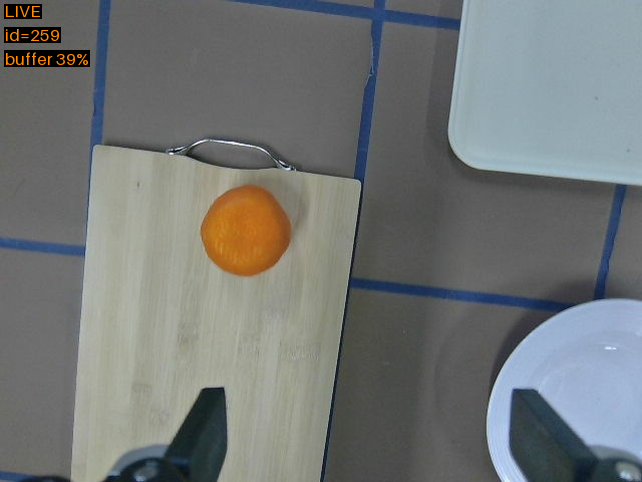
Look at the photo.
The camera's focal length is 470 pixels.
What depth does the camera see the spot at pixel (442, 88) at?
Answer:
41.8 cm.
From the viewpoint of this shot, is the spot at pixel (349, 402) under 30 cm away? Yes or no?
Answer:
No.
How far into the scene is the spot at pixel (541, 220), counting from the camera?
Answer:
43.4 cm.
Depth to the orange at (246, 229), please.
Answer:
35.6 cm.
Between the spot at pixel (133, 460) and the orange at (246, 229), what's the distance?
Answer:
27.3 cm.
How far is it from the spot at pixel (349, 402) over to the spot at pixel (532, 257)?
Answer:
22.4 cm.
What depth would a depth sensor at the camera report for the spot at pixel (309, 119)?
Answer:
42.2 cm.
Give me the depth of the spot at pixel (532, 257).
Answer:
43.9 cm.
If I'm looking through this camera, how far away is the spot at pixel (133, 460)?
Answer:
45.2 cm.
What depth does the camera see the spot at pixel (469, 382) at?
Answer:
45.5 cm.
